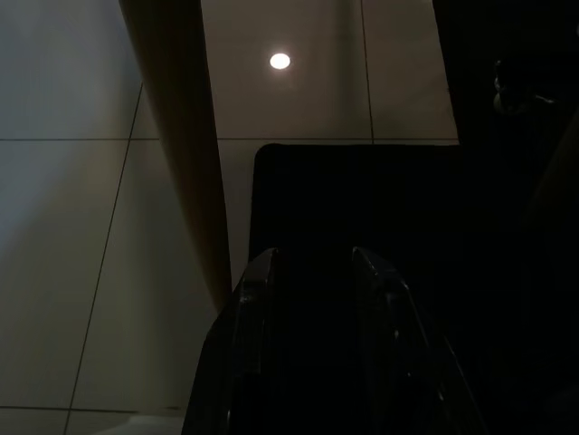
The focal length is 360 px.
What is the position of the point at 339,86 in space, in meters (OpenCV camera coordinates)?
(0.125, -0.329, 0.928)

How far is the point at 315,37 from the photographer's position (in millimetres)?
1002

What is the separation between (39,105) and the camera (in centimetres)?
93.3

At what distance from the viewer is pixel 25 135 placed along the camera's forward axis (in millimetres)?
901

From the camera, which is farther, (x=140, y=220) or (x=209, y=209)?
(x=140, y=220)

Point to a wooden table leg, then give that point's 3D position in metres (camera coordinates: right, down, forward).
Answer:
[182,136], at (-0.093, -0.069, 0.317)

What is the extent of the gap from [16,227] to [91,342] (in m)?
0.33

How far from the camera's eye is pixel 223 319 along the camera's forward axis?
0.08 meters

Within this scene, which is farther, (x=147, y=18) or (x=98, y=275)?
(x=98, y=275)

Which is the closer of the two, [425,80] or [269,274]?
[269,274]

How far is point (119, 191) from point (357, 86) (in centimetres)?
62.7

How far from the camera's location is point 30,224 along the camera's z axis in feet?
2.66

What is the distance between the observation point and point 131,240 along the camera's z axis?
78.5cm

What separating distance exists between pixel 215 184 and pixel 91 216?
0.57m

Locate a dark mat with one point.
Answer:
[362, 200]

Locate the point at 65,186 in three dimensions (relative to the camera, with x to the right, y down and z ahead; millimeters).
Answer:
(-520, -70, 843)

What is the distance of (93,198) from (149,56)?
26.25 inches

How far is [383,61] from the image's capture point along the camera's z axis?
954 millimetres

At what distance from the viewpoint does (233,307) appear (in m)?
0.08
